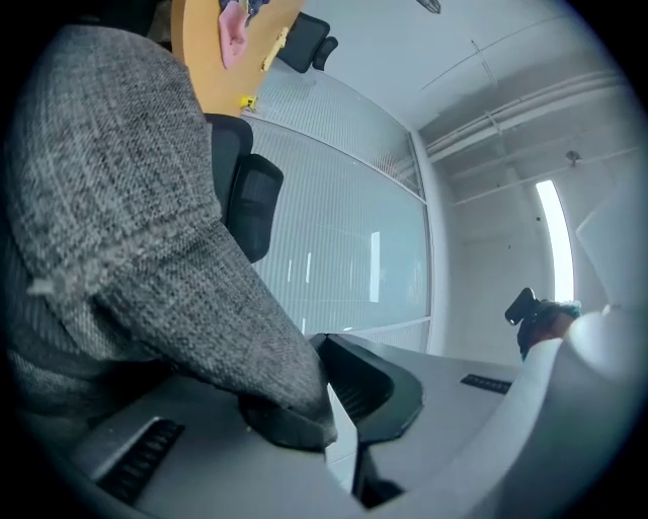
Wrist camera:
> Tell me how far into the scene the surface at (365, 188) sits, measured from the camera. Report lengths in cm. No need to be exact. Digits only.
95
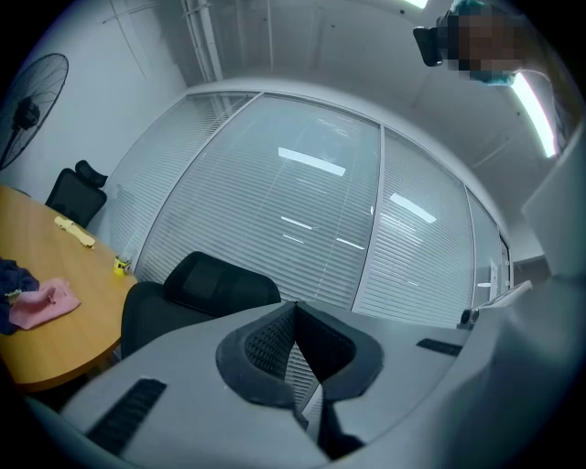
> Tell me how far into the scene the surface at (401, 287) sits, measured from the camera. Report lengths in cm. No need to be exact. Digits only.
55
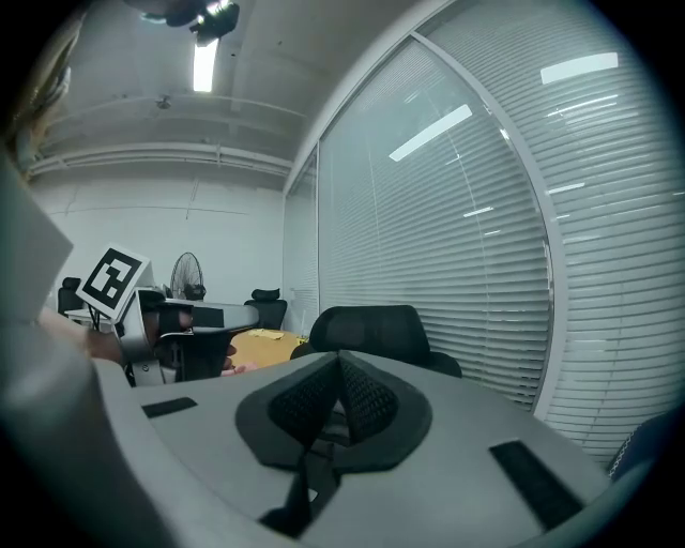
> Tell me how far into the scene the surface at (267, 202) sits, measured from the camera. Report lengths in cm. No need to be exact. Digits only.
218
